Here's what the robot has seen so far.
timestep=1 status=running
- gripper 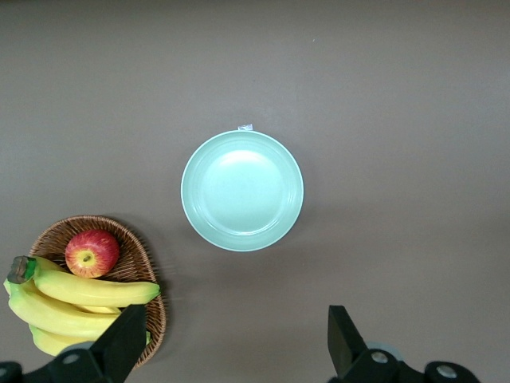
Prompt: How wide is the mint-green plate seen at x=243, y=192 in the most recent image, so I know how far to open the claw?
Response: About 19.7 cm.

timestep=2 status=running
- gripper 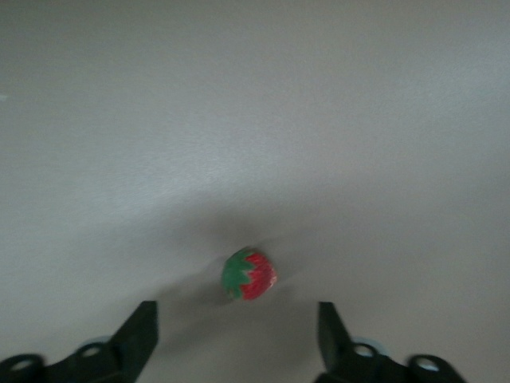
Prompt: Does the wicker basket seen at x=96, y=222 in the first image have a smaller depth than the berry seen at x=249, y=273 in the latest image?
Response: No.

